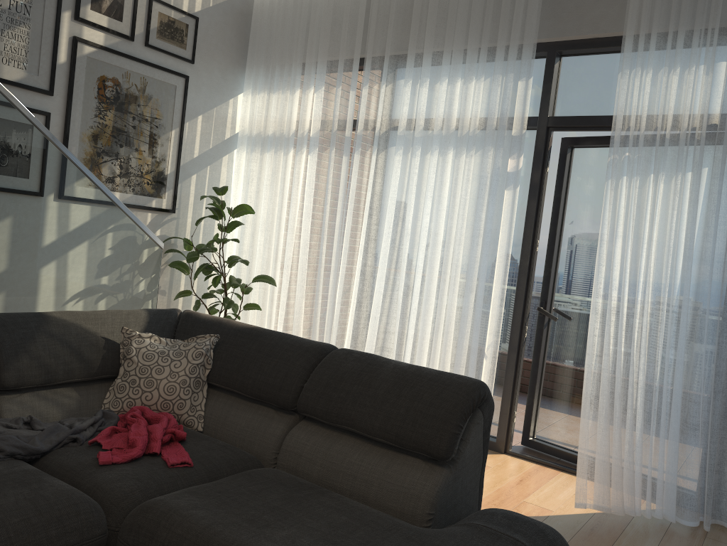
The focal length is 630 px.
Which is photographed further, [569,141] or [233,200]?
[233,200]

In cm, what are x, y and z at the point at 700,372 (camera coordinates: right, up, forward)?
(161, -48, 302)

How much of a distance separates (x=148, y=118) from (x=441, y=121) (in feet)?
6.54

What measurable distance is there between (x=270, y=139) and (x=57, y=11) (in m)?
1.58

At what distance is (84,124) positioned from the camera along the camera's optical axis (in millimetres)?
3930

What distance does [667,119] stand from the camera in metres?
3.25

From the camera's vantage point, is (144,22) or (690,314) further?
(144,22)

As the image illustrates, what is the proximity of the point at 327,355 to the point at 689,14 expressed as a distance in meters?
2.46

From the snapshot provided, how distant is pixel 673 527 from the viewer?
3.03 metres

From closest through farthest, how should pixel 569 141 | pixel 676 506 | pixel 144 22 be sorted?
1. pixel 676 506
2. pixel 569 141
3. pixel 144 22

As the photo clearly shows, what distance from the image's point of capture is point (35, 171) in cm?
260

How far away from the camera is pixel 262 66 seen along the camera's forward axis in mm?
4755

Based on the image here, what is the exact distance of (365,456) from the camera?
2.13m

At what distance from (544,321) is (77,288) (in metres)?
2.67

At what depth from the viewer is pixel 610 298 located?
316cm

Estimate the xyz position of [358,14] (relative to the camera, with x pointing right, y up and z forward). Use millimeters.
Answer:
(-37, 1806, 4406)

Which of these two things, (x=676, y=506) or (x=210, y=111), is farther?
(x=210, y=111)

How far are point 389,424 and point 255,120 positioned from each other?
3.26m

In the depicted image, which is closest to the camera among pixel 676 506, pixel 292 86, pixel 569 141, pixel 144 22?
pixel 676 506

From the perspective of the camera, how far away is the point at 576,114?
147 inches

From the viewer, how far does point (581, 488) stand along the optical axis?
2.97 metres

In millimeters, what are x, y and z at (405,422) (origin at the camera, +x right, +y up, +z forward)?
(138, -495, 2086)

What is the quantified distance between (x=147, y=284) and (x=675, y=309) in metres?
2.64
